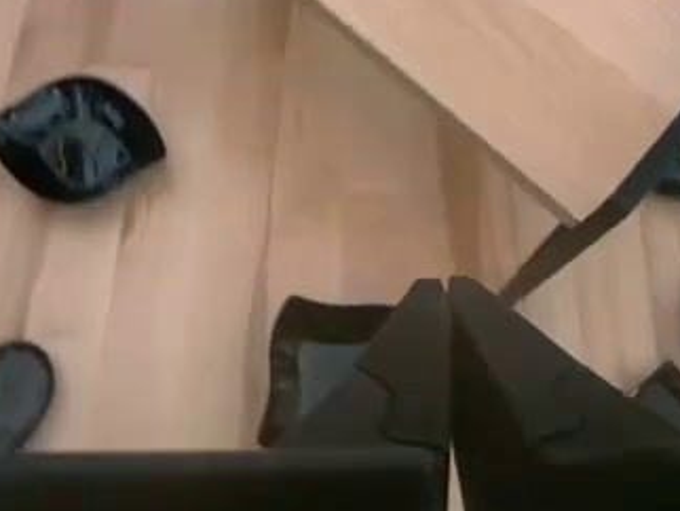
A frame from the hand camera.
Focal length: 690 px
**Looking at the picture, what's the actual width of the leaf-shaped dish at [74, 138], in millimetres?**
Roughly 84 mm.

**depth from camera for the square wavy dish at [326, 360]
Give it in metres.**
Roughly 0.397 m.

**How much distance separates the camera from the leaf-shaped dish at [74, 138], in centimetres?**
The depth is 42.8 cm.

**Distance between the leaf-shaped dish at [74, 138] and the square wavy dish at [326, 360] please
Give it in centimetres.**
My estimate is 20.8 cm.

